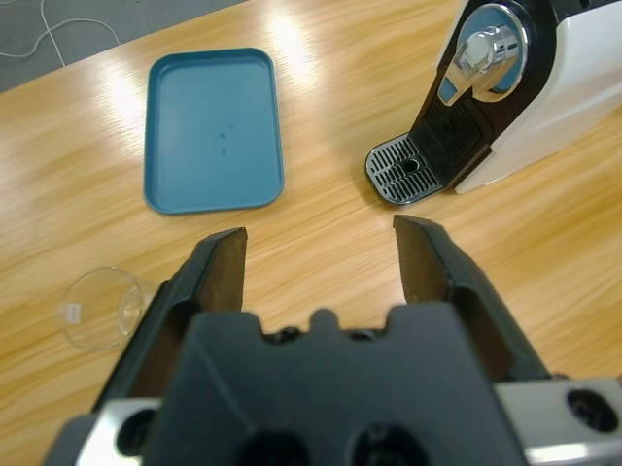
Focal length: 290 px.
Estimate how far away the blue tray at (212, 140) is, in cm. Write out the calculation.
Physical span ≈ 17.0 cm
Opposite edges: (146, 136), (278, 125)
Span in the image = √((278 − 146)² + (136 − 125)²) = 132 px
Depth = focal length × physical span / span in the image = 290 × 17.0 / 132 = 37.3 cm
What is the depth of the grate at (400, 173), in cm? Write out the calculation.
Physical span ≈ 8.0 cm
Opposite edges: (382, 144), (417, 200)
Span in the image = √((417 − 382)² + (200 − 144)²) = 66 px
Depth = focal length × physical span / span in the image = 290 × 8.0 / 66 = 35.2 cm
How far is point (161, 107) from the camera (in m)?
0.38
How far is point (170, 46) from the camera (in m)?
0.41
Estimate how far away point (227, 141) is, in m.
0.37
